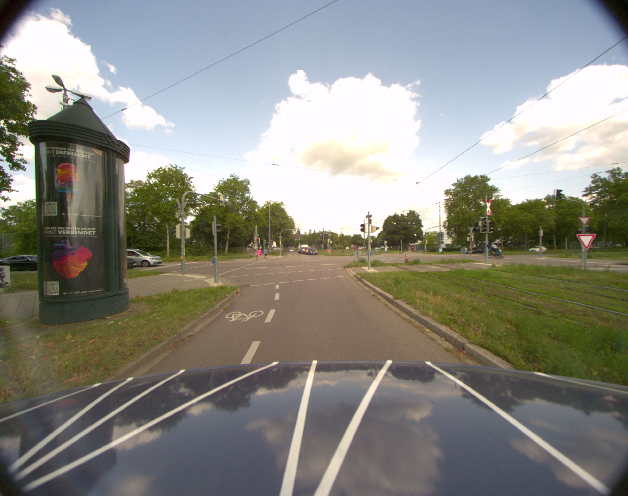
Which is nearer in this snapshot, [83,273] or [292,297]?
[83,273]

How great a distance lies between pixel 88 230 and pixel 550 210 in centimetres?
10204

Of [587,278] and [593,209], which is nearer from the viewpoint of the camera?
[587,278]

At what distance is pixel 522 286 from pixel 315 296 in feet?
27.0

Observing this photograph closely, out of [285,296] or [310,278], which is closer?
[285,296]

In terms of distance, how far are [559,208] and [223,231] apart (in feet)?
319

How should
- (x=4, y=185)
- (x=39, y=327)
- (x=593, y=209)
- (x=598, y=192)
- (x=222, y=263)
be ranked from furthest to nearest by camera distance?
(x=593, y=209) > (x=598, y=192) > (x=222, y=263) > (x=4, y=185) > (x=39, y=327)

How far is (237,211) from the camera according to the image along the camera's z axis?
1554 inches

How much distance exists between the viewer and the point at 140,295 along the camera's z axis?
28.7ft

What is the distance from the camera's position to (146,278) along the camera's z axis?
43.6 feet

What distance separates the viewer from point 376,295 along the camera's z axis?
6.86 meters

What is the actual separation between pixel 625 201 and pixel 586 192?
7098mm

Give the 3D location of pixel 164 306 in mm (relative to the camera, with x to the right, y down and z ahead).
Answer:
(-4387, 1639, 6423)

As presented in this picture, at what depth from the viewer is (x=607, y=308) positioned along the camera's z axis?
5593 mm

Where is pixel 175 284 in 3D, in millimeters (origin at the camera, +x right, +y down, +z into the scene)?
(-6945, 1718, 10981)

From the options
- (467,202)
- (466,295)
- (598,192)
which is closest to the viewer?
(466,295)

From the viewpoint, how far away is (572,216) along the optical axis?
64620 millimetres

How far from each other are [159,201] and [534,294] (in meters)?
40.5

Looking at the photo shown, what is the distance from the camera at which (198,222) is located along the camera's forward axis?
4484 cm

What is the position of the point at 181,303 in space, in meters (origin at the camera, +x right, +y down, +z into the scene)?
(-4.03, 1.60, 6.63)

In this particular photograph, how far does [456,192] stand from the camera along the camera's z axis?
5125 cm

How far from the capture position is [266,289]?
937 cm

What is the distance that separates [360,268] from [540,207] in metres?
74.9
